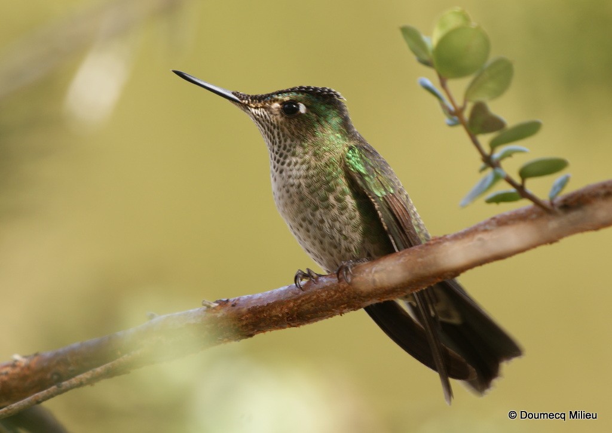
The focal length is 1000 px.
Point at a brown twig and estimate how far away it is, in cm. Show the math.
Position in the image: (487, 156)
Edges: (437, 75), (546, 211)
Span in the image = sqrt((546 - 437)**2 + (211 - 75)**2) = 174 px
Physical span ~ 3.8 cm
Depth = focal length * physical span / span in the image = 1000 * 3.8 / 174 = 21.8 cm
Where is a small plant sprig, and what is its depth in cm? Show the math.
Position in the image: (483, 86)
Edges: (437, 21), (545, 209)
Span in the image = sqrt((545 - 437)**2 + (209 - 21)**2) = 217 px
Physical span ~ 4.8 cm
Depth = focal length * physical span / span in the image = 1000 * 4.8 / 217 = 22.1 cm
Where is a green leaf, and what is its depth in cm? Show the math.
Position in the image: (461, 51)
Edges: (436, 70), (486, 33)
Span in the image = sqrt((486 - 436)**2 + (70 - 33)**2) = 62 px
Physical span ~ 1.4 cm
Depth = focal length * physical span / span in the image = 1000 * 1.4 / 62 = 22.6 cm
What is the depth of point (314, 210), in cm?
32.4
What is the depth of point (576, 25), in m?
0.223
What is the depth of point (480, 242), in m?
0.226
